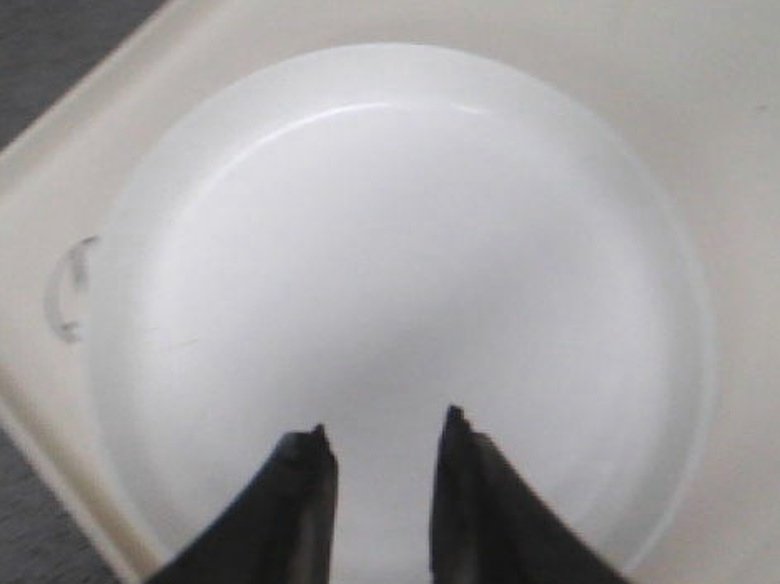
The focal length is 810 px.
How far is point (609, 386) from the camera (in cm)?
23.9
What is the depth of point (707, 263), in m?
0.246
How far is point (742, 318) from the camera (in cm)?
24.1
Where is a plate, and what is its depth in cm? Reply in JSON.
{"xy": [386, 233], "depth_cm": 26.2}
